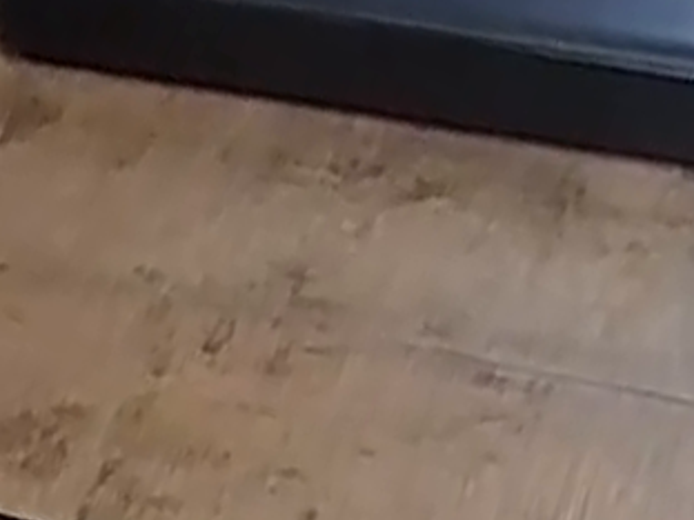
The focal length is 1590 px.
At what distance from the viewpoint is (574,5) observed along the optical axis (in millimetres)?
309

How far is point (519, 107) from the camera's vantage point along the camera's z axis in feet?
1.022

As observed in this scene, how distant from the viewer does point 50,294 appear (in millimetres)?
273

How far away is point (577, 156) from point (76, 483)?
0.397ft

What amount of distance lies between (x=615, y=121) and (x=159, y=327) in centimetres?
9.8

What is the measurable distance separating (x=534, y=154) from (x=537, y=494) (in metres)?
0.087

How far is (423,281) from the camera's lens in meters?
0.280

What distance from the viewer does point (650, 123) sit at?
0.305m

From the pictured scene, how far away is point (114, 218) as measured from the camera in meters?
0.293

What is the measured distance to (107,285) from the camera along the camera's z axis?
27.9 centimetres

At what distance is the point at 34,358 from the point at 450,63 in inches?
3.98

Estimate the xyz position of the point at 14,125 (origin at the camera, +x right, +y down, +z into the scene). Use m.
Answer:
(-0.067, -0.027, 0.317)

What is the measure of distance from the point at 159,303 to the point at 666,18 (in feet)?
0.359

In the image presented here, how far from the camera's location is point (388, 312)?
10.75 inches

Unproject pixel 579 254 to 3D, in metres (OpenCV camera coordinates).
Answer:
(0.042, -0.001, 0.289)

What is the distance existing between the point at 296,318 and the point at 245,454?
0.105 feet

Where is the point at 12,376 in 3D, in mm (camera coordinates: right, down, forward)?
(-55, 19, 260)

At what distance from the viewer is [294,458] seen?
0.813 ft
